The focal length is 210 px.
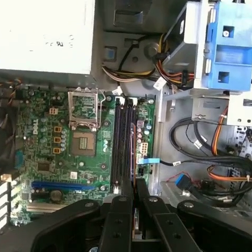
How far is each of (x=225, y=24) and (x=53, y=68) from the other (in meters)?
0.172

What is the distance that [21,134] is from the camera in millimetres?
352

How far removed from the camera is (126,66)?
0.360 meters

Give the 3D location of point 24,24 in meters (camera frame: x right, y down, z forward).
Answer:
(-0.102, -0.102, 0.204)

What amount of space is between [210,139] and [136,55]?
0.658 feet

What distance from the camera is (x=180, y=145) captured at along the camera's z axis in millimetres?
381

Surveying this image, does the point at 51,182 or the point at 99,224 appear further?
the point at 51,182

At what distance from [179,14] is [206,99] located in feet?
0.437

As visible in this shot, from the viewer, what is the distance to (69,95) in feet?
1.074

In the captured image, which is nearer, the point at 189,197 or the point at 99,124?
the point at 189,197

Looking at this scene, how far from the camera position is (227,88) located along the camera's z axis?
8.05 inches

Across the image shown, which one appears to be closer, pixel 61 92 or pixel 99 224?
pixel 99 224

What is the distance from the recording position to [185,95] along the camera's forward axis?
239mm

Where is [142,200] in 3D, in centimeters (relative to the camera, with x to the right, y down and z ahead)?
(1.0, 4.4, 12.2)

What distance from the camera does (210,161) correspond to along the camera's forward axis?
1.143 feet

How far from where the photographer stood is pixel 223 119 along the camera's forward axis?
1.042 ft

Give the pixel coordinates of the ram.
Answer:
(133,149)

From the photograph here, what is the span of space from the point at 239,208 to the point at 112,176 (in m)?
0.204
